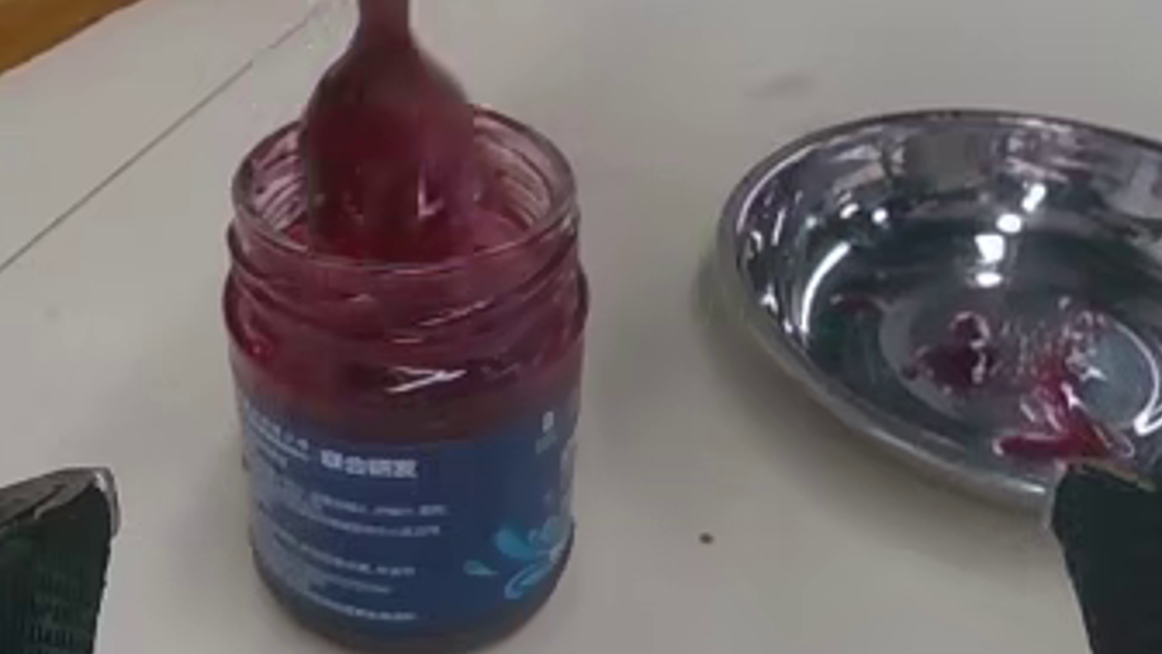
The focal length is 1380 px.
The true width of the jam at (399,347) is 2 in.
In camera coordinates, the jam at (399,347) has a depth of 8 in.
